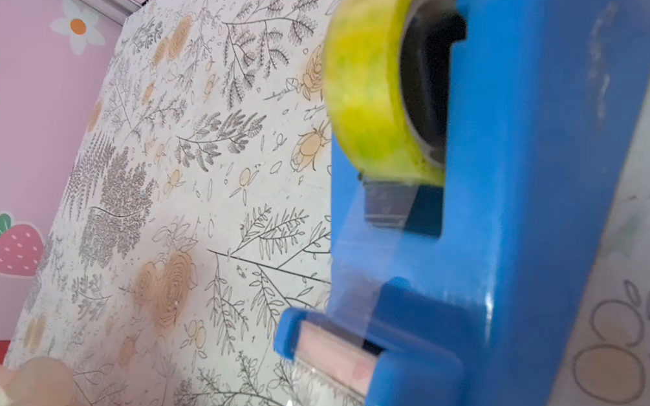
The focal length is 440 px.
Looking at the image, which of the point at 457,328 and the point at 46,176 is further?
the point at 46,176

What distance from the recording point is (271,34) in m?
0.252

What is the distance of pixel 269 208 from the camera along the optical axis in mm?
200

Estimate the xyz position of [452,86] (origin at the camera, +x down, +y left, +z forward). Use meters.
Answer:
(-0.021, -0.025, 0.085)

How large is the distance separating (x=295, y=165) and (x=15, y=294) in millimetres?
555

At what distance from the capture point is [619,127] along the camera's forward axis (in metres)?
0.096

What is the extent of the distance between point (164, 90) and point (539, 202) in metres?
0.340

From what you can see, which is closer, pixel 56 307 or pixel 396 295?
pixel 396 295

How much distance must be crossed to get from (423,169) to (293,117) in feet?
0.427

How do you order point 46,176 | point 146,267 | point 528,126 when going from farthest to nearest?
point 46,176, point 146,267, point 528,126

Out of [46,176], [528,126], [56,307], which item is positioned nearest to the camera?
[528,126]

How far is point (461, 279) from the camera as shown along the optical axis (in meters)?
0.085

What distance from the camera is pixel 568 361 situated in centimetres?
9.5

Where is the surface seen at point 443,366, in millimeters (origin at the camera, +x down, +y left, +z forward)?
(29, -22, 80)

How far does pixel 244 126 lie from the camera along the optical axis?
243 mm

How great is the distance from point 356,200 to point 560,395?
62 mm

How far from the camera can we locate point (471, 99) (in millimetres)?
82

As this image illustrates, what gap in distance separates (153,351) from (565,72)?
0.234m

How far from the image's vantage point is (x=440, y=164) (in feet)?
0.285

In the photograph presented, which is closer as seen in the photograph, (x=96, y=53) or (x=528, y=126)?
(x=528, y=126)

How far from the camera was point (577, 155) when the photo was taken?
8.7 centimetres

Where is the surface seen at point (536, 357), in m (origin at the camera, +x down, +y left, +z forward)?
(0.030, -0.044, 0.088)

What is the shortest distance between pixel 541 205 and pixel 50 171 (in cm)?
64.2
